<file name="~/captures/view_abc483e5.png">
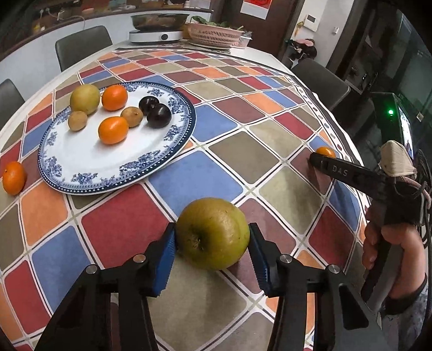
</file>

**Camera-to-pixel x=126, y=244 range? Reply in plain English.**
Relative to the camera, pixel x=126, y=244 sits at a depth of 111 millimeters.

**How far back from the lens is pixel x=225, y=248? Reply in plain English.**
Looking through the camera, pixel x=225, y=248 is about 86 millimeters away.

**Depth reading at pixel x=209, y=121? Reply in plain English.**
The depth at pixel x=209, y=121 is 222 millimeters.

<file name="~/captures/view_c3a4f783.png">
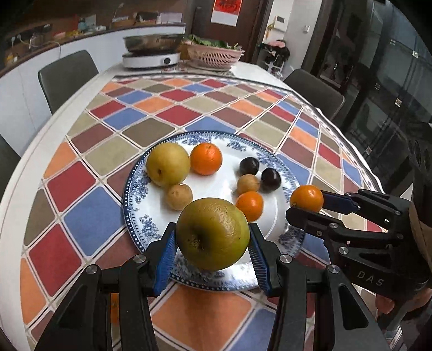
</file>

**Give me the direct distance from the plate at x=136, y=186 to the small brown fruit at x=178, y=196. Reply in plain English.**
The vector from the plate at x=136, y=186 to the small brown fruit at x=178, y=196 has a length of 54 millimeters.

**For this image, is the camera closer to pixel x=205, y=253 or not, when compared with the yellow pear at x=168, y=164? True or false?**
true

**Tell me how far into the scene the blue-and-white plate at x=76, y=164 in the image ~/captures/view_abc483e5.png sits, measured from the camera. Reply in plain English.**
The blue-and-white plate at x=76, y=164 in the image ~/captures/view_abc483e5.png appears at a camera distance of 134 millimeters.

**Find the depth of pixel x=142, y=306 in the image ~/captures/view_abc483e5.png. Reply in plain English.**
Measured from the camera, pixel x=142, y=306 in the image ~/captures/view_abc483e5.png is 43 millimeters away.

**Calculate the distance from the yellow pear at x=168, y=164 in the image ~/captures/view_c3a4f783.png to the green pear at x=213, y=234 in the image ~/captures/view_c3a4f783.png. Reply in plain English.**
Measured point to point, the yellow pear at x=168, y=164 in the image ~/captures/view_c3a4f783.png and the green pear at x=213, y=234 in the image ~/captures/view_c3a4f783.png are 100 millimeters apart.

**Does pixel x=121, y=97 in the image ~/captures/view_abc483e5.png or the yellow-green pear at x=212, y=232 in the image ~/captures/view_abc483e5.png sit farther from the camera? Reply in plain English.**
Comparing pixel x=121, y=97 in the image ~/captures/view_abc483e5.png with the yellow-green pear at x=212, y=232 in the image ~/captures/view_abc483e5.png, the object at greater depth is pixel x=121, y=97 in the image ~/captures/view_abc483e5.png.

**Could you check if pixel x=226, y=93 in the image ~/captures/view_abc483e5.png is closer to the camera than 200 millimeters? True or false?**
false

